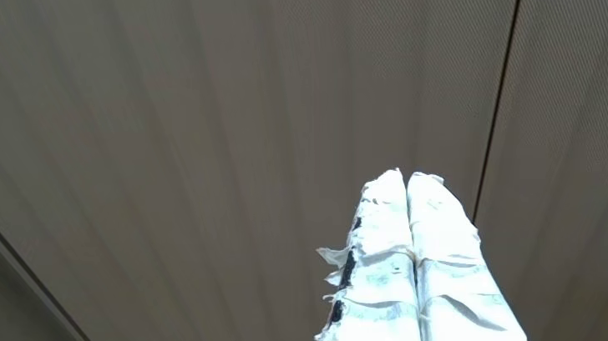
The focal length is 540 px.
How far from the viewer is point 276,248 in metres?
0.486

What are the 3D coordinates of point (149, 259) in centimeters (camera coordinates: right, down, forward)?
(-14.1, 8.4, 51.7)

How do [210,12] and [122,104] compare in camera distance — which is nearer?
[210,12]

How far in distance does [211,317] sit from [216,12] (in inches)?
14.10

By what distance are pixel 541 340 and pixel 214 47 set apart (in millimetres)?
461

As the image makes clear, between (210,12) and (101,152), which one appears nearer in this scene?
(210,12)

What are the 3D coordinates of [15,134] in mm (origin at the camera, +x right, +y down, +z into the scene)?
(-207, -24, 422)

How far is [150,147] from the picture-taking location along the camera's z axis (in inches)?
16.26

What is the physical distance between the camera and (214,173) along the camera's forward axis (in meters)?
0.426

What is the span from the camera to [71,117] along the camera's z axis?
15.82 inches

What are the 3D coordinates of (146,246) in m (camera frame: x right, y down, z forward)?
(-0.139, 0.069, 0.502)

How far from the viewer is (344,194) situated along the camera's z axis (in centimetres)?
42.7

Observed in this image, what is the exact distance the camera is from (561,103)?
1.127 feet

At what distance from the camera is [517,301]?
1.678 ft

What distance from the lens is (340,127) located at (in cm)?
37.9

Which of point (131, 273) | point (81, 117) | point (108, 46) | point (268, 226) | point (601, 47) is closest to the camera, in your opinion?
point (601, 47)

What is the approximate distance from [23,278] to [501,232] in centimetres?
49.2

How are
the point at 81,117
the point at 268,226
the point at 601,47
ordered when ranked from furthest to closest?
the point at 268,226, the point at 81,117, the point at 601,47

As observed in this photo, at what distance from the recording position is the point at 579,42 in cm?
31.3

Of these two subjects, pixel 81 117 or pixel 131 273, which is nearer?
pixel 81 117

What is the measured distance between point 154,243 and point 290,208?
5.44 inches

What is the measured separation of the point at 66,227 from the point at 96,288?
9.9 centimetres

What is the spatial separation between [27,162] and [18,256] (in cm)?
16.8
